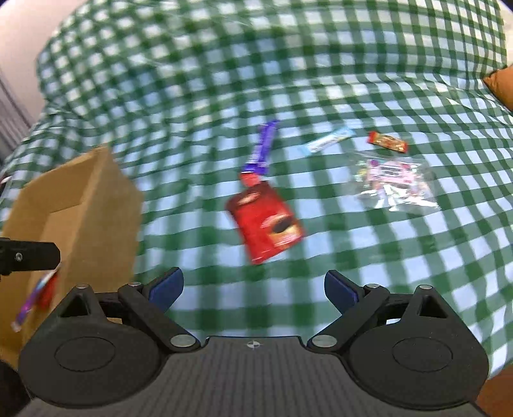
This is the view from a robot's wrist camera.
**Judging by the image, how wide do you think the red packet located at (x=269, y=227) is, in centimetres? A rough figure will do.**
7 centimetres

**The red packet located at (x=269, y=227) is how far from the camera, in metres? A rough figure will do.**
0.31 metres

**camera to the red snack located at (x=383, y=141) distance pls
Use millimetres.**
359 millimetres

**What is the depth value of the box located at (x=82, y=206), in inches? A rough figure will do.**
10 inches

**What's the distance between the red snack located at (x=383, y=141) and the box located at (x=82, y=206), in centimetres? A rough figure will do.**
47 centimetres

